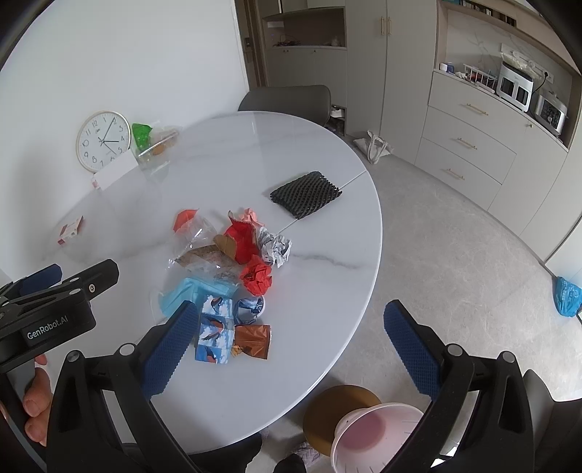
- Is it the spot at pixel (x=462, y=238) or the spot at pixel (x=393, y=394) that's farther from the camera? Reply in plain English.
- Of the spot at pixel (x=462, y=238) and the spot at pixel (x=393, y=394), the one with the larger depth is the spot at pixel (x=462, y=238).
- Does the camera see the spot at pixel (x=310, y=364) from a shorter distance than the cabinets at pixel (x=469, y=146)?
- Yes
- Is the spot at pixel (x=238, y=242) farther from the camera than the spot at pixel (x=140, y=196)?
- No
